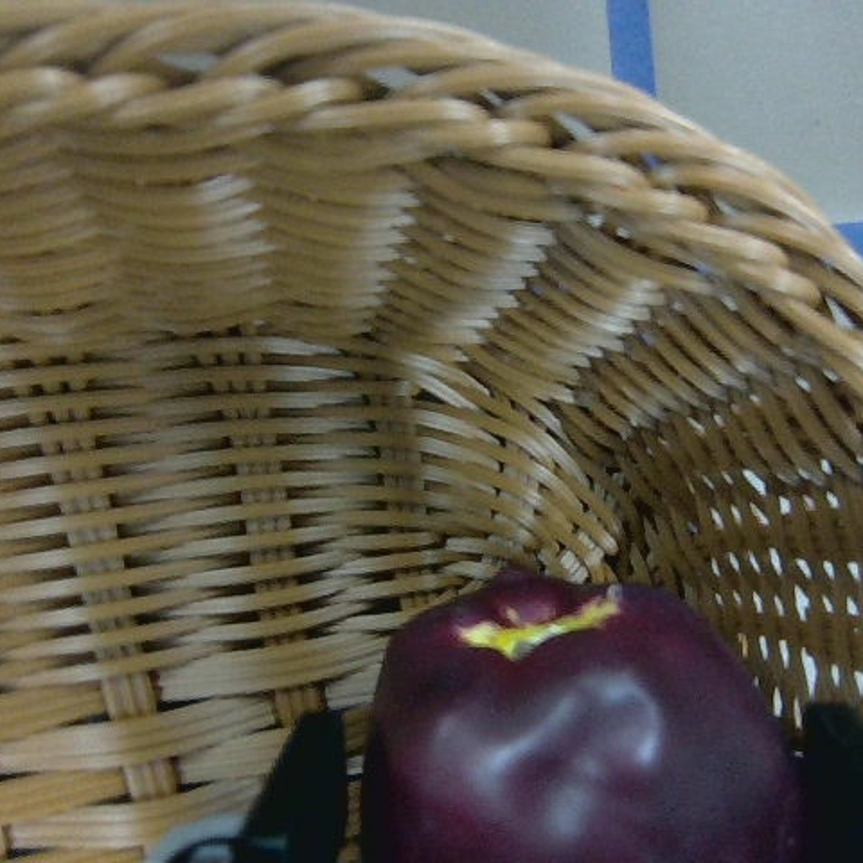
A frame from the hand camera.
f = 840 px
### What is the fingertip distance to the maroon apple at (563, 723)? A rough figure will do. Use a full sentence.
The Euclidean distance from the gripper fingertips to the maroon apple at (563, 723) is 0.04 m.

